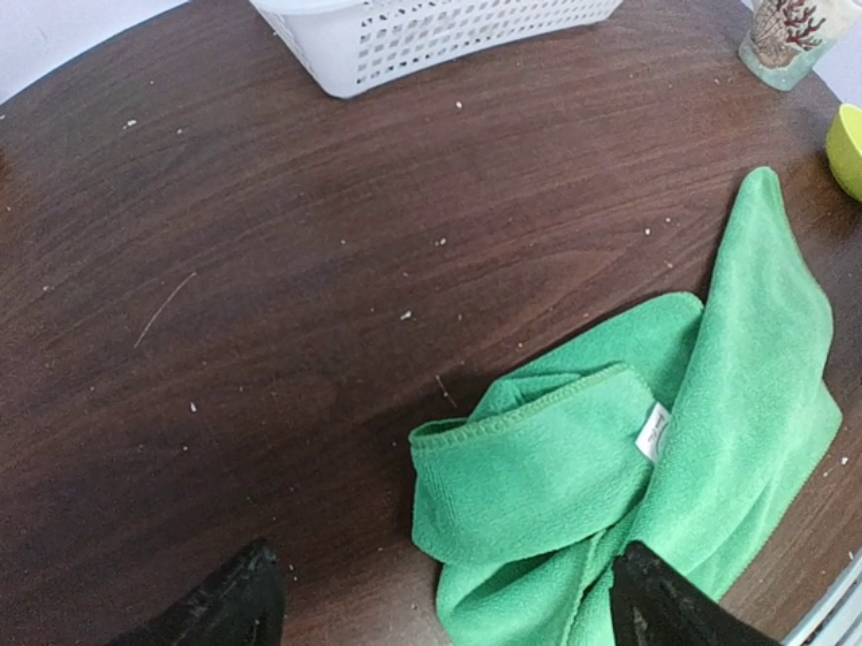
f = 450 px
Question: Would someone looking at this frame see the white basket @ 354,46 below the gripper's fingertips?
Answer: no

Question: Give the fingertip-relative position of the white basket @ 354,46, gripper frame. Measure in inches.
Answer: left 2.1, up 5.8 and forward 8.1

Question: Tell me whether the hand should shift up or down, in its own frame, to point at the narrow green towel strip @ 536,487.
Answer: down

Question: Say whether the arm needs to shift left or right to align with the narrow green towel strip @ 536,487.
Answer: right

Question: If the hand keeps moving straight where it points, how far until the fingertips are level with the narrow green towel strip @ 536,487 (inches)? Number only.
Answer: 2.9

